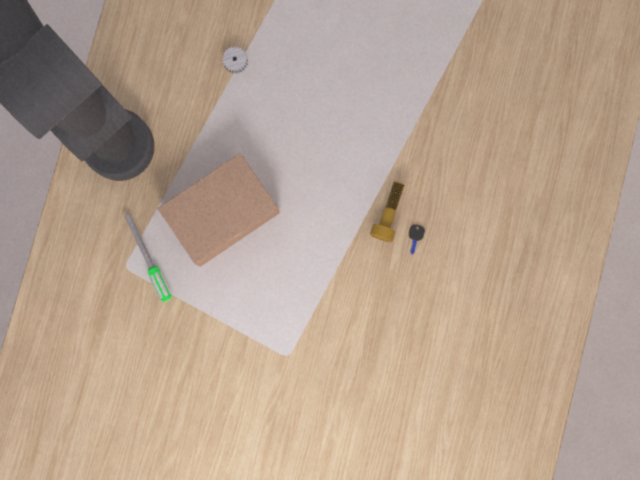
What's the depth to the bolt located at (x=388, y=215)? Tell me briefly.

114.2cm, roughly.

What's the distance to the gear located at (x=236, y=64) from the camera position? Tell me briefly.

116.9cm, roughly.

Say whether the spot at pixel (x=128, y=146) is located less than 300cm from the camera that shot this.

yes

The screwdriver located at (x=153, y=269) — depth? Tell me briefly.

Roughly 114.2cm from the viewpoint.

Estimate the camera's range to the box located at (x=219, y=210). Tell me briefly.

Roughly 111.1cm from the viewpoint.

